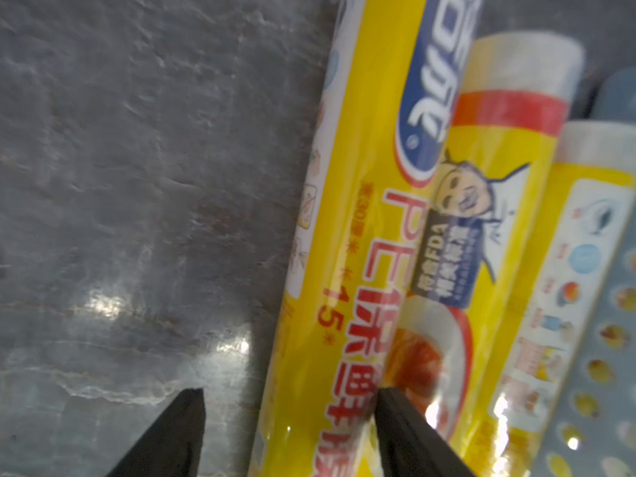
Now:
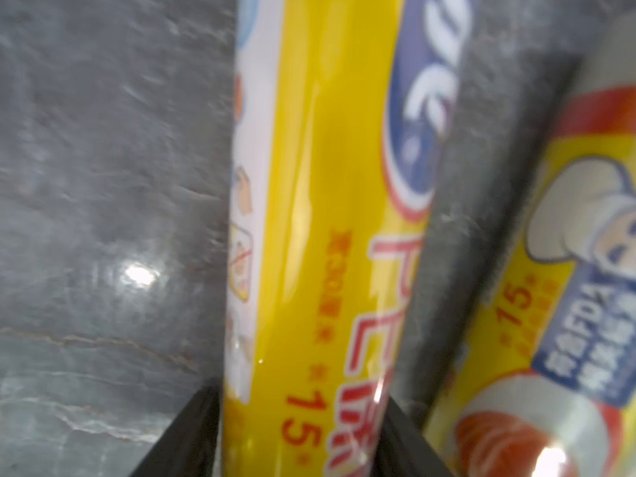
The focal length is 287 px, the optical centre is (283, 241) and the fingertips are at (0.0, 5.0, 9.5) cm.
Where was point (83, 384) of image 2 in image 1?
[82, 351]
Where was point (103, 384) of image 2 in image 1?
[100, 350]
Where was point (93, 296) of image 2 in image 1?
[93, 271]
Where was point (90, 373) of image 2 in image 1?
[88, 340]
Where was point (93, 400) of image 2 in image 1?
[90, 366]
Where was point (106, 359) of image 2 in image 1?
[103, 326]
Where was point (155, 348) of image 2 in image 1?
[146, 315]
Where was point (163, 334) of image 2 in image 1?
[152, 302]
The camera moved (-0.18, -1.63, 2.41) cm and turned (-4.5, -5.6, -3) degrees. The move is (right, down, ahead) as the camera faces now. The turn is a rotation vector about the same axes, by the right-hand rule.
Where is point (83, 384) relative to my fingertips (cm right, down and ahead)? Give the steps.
In image 1: (82, 351)
Lens distortion: small
Corrected for the turn = (82, 351) rotated by (4.5, 5.6, 3) degrees = (121, 311)
Parallax in y = 311 - 384 = -73 px
Pixels from centre = 311 - 241 = 70 px
Depth = (focal length * move down - pixels from centre * move ahead) / parallax = (287 * (-1.63) - 70 * 2.41) / (-73) = (-467.81 - 168.7) / (-73) = -636.51 / (-73) = 8.7 cm
Right of the camera ~ -6.1 cm
Down from the camera ~ 4.1 cm
From the fingertips = (right, down, depth) - fingertips = (-6.1, 4.1, 8.7) - (0.0, 5.0, 9.5) = (-6.1, -0.9, -0.8) cm
Between the fingers? no
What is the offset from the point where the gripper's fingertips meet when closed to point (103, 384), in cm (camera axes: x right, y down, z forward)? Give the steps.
In image 1: (100, 350)
Lens distortion: small
Corrected for the turn = (100, 350) rotated by (4.5, 5.6, 3) degrees = (137, 312)
Parallax in y = 312 - 384 = -72 px
Pixels from centre = 312 - 241 = 71 px
Depth = (focal length * move down - pixels from centre * move ahead) / parallax = (287 * (-1.63) - 71 * 2.41) / (-72) = (-467.81 - 171.11) / (-72) = -638.92 / (-72) = 8.9 cm
Right of the camera ~ -5.6 cm
Down from the camera ~ 4.2 cm
From the fingertips = (right, down, depth) - fingertips = (-5.6, 4.2, 8.9) - (0.0, 5.0, 9.5) = (-5.6, -0.8, -0.6) cm
Between the fingers? no
